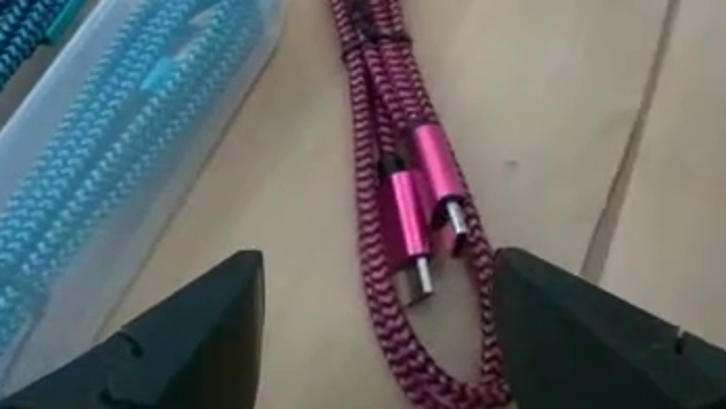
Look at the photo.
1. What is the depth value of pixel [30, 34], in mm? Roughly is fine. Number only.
155
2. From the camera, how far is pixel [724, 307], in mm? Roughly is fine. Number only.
127
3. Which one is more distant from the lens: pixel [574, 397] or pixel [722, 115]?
pixel [722, 115]
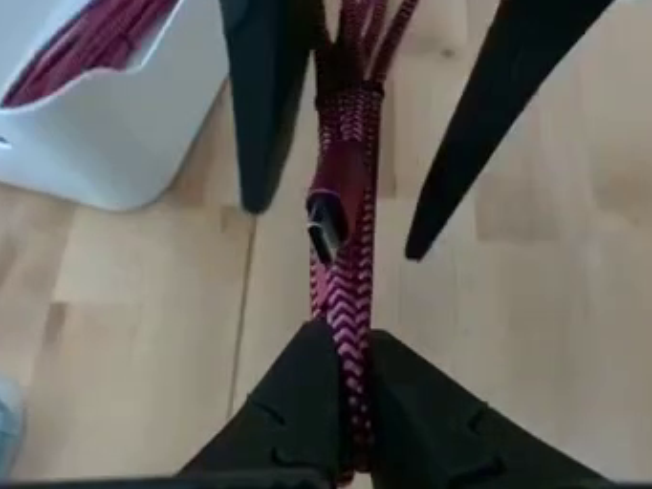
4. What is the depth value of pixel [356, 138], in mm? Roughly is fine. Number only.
116
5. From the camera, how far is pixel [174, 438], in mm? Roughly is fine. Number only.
223
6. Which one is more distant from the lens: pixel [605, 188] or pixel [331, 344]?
pixel [605, 188]
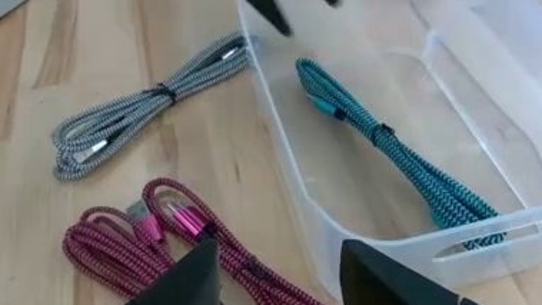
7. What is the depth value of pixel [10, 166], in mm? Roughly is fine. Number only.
293
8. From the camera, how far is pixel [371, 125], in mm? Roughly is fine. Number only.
277
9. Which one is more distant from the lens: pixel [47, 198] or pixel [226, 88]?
pixel [226, 88]
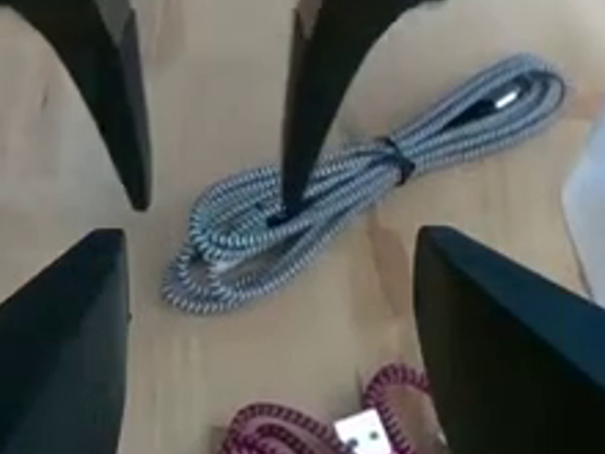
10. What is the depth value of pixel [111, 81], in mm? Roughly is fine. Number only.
222
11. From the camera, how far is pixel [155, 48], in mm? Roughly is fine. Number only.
318
